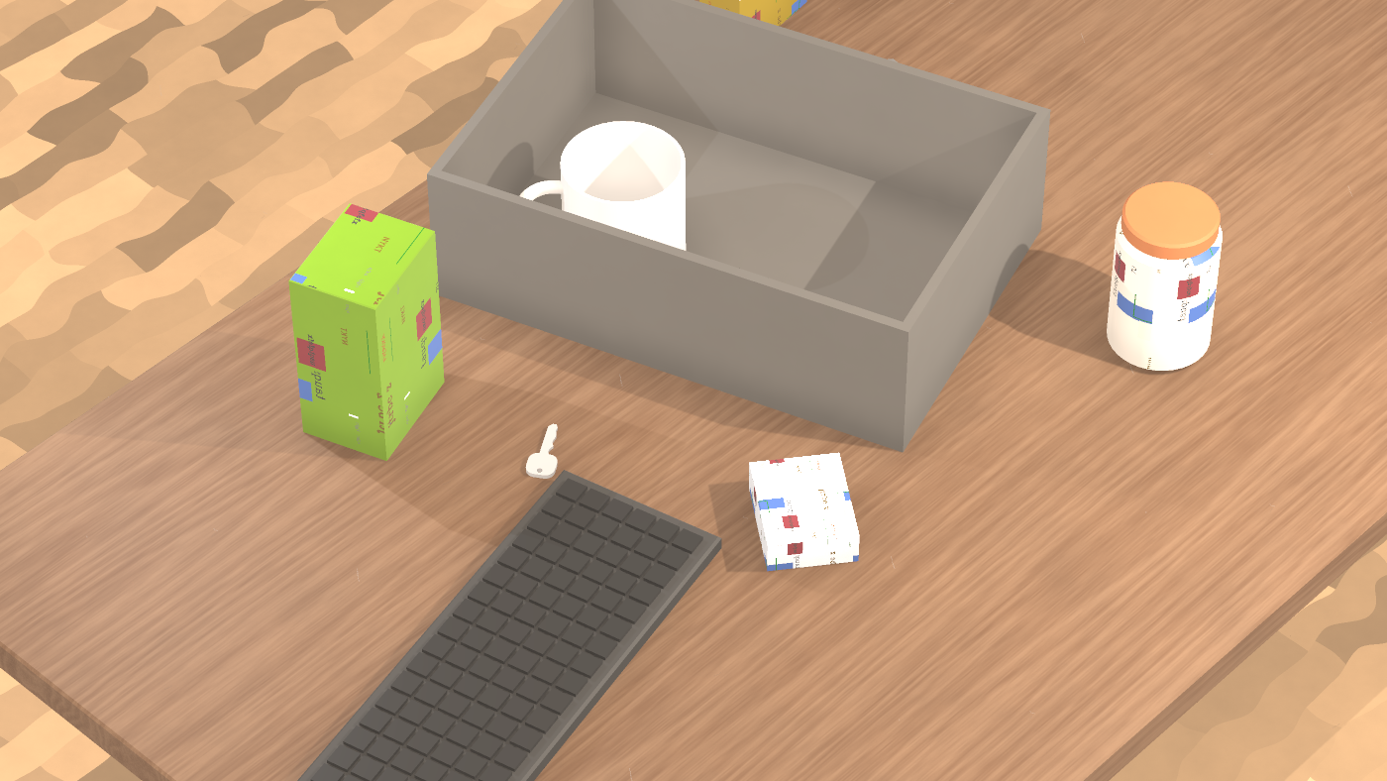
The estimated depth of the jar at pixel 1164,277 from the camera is 2.99 m.
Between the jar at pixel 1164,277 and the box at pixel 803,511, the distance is 0.31 m.
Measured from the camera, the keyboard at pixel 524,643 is 2.86 m away.
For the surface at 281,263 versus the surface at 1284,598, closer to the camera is the surface at 1284,598.
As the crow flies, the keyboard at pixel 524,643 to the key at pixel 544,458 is 0.19 m.
